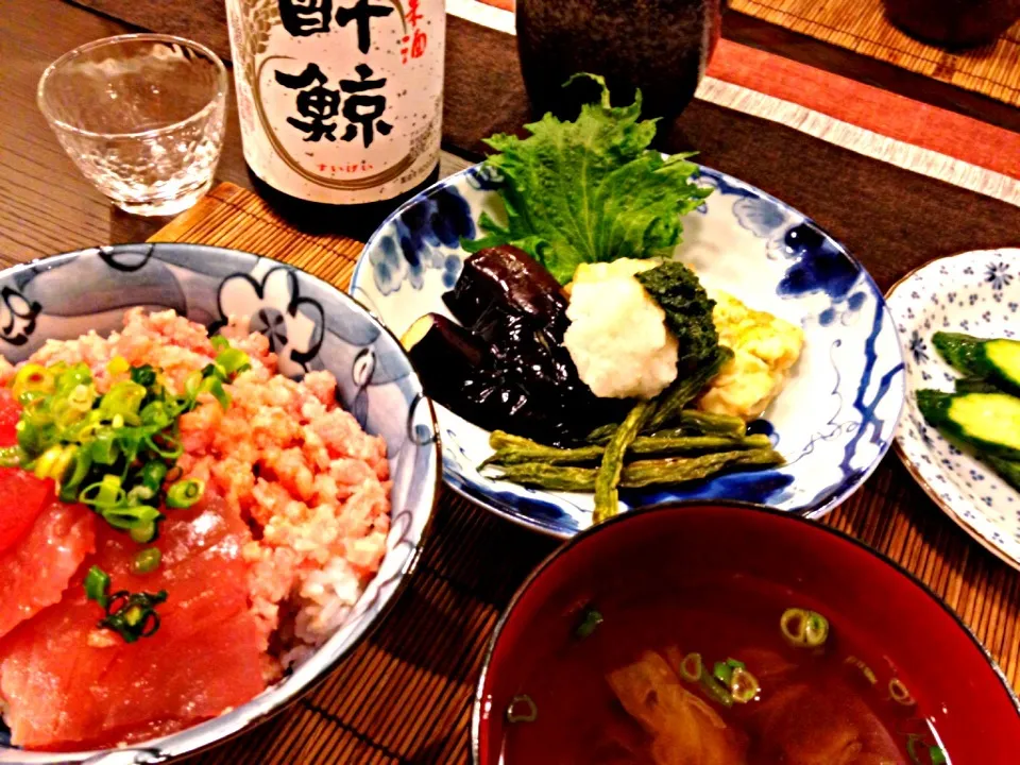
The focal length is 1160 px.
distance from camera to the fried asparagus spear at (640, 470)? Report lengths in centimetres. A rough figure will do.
36cm.
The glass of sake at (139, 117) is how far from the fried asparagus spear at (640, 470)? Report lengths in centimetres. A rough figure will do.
23cm.
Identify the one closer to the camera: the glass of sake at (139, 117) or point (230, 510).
Point (230, 510).
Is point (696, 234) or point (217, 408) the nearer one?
Point (217, 408).
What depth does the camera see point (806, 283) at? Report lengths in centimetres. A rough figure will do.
41cm.
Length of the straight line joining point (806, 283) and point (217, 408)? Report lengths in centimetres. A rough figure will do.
22cm.
